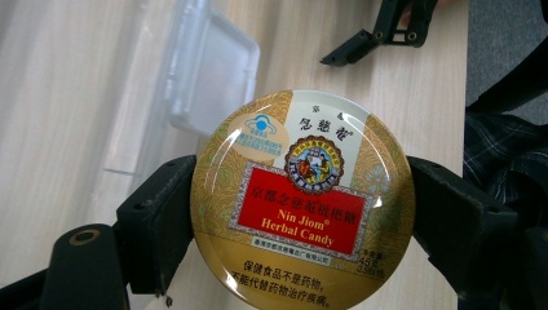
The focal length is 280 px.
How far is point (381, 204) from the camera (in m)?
0.08
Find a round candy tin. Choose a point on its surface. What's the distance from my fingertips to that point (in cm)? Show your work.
Where the fingertips would meet: pixel (298, 173), depth: about 11.4 cm
Round candy tin: pixel (303, 194), depth: about 8.0 cm
Ahead = object depth - fingertip depth = 8.0 - 11.4 = -3.4 cm
Right of the fingertips: about -0.1 cm
Down from the fingertips: about 0.4 cm
Straight-line distance = sqrt(ahead^2 + right^2 + down^2) = sqrt((-3.4)^2 + (-0.1)^2 + 0.4^2) = 3.4 cm
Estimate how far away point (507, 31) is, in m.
1.02
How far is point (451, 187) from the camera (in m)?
0.07
